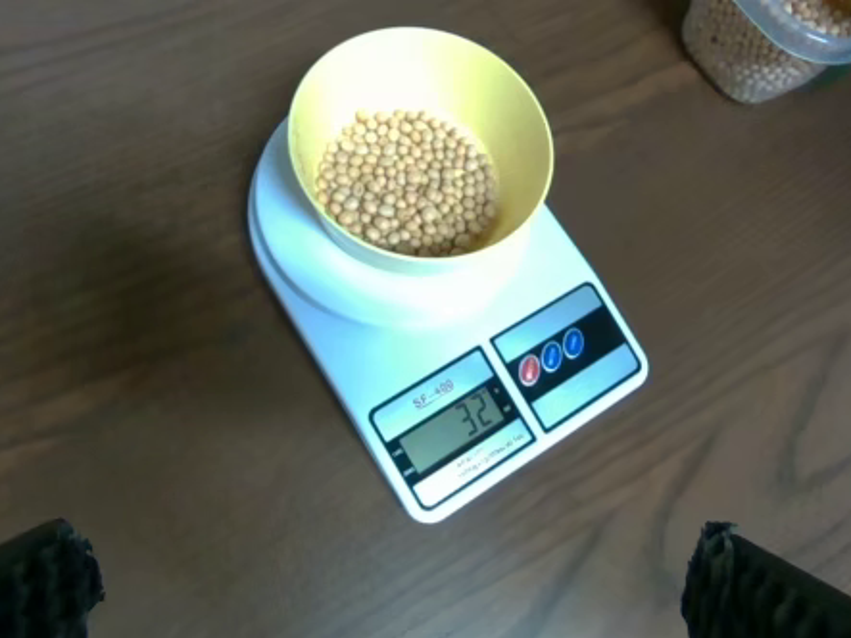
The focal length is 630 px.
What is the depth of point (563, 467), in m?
0.326
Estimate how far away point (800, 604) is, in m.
0.073
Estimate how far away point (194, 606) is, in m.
0.285
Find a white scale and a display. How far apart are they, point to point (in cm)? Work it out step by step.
White scale: pixel (475, 364), depth ≈ 31.3 cm
Display: pixel (471, 416), depth ≈ 30.8 cm
Offset in the image plane ≈ 2.5 cm
Depth offset = 31.3 - 30.8 = 0.5 cm
Distance = sqrt(offset in the image plane^2 + depth offset^2) = sqrt(2.5^2 + 0.5^2) = 2.5 cm
